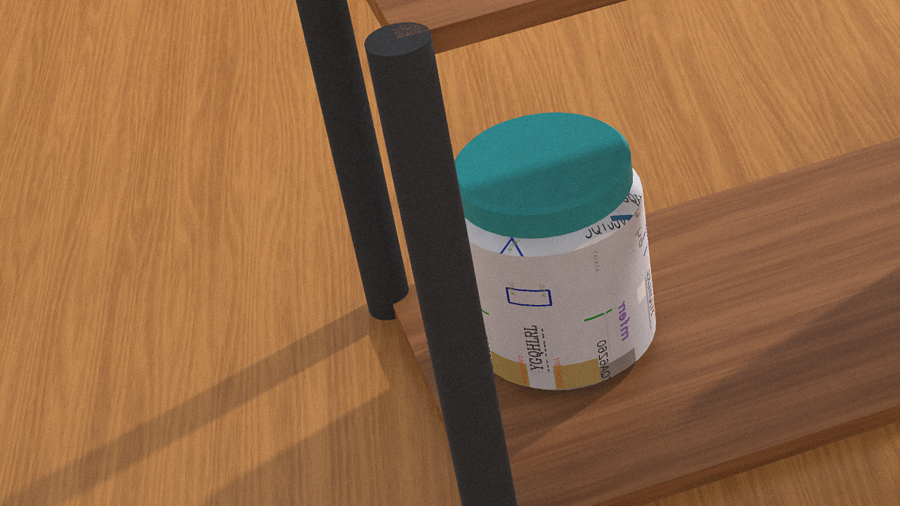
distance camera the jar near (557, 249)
Approximately 64.8 cm
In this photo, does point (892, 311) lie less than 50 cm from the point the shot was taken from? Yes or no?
No
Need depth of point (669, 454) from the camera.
Approximately 65.7 cm
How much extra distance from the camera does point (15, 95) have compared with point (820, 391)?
Approximately 33.6 cm
